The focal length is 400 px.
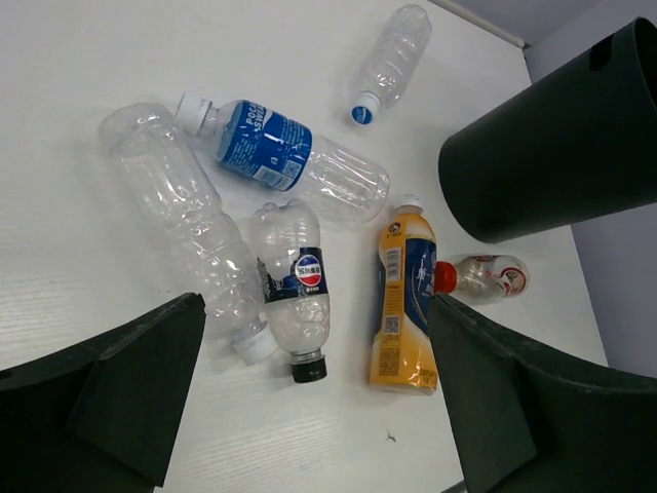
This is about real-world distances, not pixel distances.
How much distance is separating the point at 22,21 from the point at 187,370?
0.335m

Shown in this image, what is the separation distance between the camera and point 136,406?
0.096 metres

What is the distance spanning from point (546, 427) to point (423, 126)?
545mm

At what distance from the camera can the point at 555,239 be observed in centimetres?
70.6

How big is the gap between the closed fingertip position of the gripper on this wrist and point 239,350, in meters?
0.182

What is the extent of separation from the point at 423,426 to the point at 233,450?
0.704ft

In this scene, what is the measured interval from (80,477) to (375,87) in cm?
45.9

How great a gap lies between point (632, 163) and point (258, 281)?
377 mm

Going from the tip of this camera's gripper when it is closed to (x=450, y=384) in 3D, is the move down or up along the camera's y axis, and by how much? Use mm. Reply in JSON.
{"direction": "down", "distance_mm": 23}

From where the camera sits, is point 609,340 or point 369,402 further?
point 609,340

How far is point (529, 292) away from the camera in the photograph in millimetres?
616

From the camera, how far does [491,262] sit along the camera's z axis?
0.517 metres

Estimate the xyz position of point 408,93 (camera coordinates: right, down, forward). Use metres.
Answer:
(0.107, -0.221, 0.558)

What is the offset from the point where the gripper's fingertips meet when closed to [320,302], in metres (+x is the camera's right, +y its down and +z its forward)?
(-0.003, 0.026, 0.189)

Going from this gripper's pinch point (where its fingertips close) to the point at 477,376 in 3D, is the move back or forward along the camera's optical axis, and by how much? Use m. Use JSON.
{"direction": "back", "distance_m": 0.054}

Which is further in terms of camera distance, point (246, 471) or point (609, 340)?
point (609, 340)

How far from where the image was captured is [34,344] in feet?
0.863

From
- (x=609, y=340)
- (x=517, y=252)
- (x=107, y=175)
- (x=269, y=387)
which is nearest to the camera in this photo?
(x=107, y=175)

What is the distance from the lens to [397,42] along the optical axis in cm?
49.1

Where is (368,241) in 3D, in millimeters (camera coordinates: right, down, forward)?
(41, -12, 451)

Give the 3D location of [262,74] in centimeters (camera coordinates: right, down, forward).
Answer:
(-7.3, -18.8, 42.2)

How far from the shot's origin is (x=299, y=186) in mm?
376

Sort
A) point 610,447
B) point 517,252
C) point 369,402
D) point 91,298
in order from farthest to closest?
1. point 517,252
2. point 369,402
3. point 91,298
4. point 610,447

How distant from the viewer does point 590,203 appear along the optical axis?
1.477 ft

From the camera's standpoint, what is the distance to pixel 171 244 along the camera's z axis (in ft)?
0.981

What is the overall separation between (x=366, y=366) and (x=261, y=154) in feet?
0.760

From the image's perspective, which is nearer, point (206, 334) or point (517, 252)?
point (206, 334)
